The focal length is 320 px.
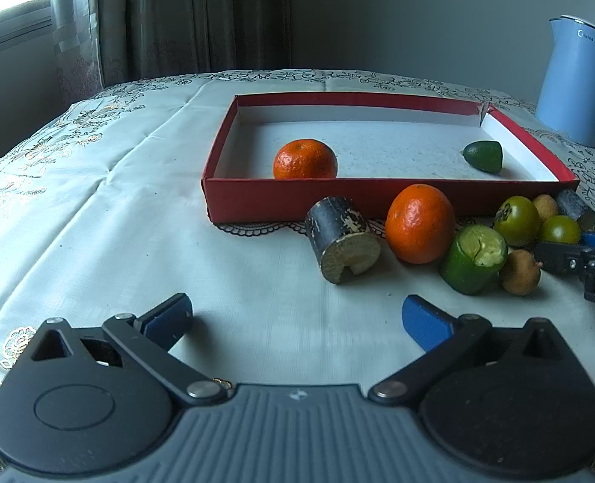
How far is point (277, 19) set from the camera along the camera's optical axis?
104.9 cm

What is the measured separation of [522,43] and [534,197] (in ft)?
3.397

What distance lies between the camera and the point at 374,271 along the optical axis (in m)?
0.177

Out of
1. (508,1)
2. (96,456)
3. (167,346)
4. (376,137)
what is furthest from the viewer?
(508,1)

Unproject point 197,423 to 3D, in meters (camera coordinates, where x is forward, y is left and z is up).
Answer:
(0.052, 0.019, -0.035)

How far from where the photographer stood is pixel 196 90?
0.454m

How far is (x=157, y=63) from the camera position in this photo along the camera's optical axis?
650mm

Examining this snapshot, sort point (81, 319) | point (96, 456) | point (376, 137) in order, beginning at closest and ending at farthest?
point (96, 456), point (81, 319), point (376, 137)

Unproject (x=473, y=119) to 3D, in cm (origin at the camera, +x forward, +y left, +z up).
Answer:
(34.3, -22.8, 15.3)

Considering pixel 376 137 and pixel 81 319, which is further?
pixel 376 137

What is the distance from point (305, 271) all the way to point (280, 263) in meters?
0.015

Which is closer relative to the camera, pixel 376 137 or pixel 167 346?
pixel 167 346

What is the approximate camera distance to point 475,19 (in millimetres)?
779

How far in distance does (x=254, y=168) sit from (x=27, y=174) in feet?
0.928

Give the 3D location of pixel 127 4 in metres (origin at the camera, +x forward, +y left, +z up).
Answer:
(0.517, 0.409, 0.554)

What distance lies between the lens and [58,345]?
0.255 ft

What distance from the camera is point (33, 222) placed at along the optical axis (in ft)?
0.666

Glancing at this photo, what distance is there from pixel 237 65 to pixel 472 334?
1061mm

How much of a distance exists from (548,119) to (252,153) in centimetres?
53.6

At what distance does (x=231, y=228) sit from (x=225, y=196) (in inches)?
0.91

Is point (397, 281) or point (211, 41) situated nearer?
point (397, 281)

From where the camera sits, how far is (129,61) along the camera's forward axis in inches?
23.91

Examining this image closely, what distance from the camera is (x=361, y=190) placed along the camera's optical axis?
188 mm
